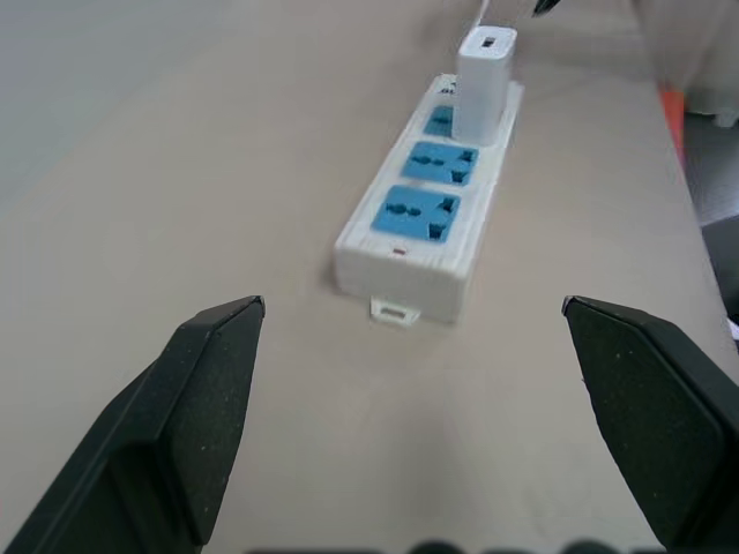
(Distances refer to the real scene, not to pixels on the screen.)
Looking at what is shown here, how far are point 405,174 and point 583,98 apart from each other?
18.9 centimetres

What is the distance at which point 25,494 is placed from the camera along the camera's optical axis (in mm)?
157

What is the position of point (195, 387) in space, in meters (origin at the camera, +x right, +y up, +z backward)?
(-0.026, -0.016, -0.068)

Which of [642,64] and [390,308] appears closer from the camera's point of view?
[390,308]

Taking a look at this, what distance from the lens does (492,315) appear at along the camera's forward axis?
20.1cm

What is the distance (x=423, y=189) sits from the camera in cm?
20.7

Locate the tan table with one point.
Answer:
[149,173]

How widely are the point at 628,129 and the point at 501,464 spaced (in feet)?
0.80

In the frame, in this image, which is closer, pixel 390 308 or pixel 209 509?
pixel 209 509

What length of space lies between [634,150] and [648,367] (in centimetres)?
25.4

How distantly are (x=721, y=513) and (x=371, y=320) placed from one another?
0.15 metres

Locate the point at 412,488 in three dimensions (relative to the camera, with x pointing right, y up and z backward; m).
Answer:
(0.014, -0.071, -0.152)

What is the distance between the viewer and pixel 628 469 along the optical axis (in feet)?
0.26

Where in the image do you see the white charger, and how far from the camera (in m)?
(485,73), 0.205 m

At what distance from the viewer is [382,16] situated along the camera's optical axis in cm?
44.2

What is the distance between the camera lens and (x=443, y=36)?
40.3cm

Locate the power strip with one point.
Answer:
(433,219)

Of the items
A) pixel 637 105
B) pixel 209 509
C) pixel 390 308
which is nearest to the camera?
pixel 209 509

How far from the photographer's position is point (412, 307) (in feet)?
0.66

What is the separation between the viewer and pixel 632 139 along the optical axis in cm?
28.5
